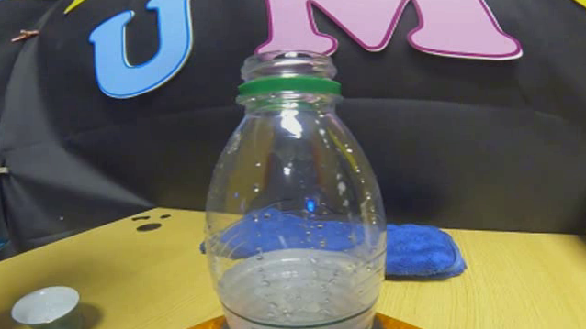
[request] i need the depth for the bottle at pixel (296, 244)
I need it in inches.
[reply] 3.5
[request] The spot at (71, 182) closer than 10 inches to the lens?
[reply] No.
[request] Find the real distance, not the image one, between the spot at (324, 124) and the bottle at pixel (296, 244). I need it in inches.
[reply] 1.8
